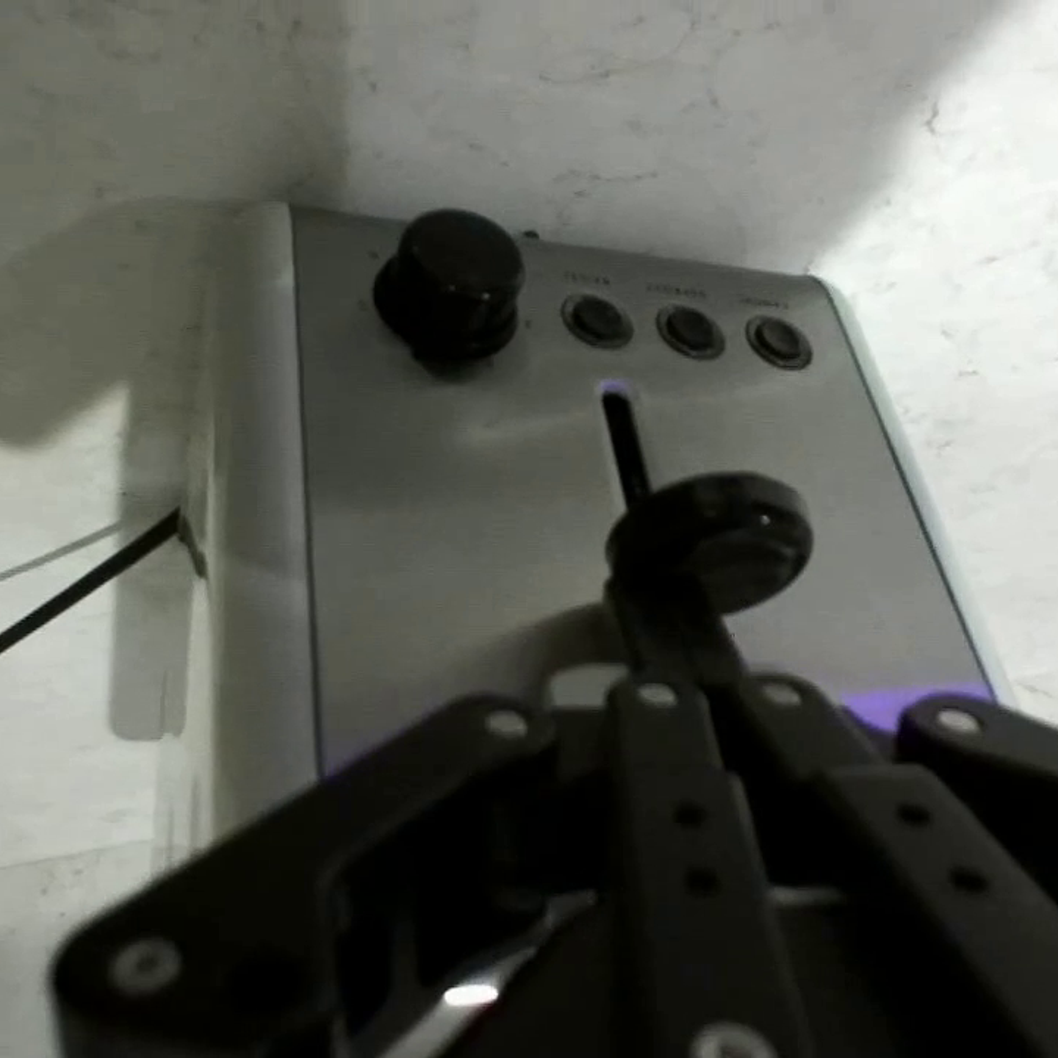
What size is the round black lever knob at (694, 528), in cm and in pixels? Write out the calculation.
Physical size ≈ 2.8 cm
Endpoints: (630, 507), (804, 565)
Size in the image = sqrt((804 - 630)^2 + (565 - 507)^2) = 183 px
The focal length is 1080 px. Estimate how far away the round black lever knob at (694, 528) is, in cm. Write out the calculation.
Depth = focal length * physical size / size in the image = 1080 * 2.8 / 183 = 16.5 cm
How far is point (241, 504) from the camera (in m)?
0.195
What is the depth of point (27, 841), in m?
0.589
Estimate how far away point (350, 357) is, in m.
0.211
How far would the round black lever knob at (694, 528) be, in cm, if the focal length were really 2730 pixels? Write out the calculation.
Depth = focal length * physical size / size in the image = 2730 * 2.8 / 183 = 41.8 cm
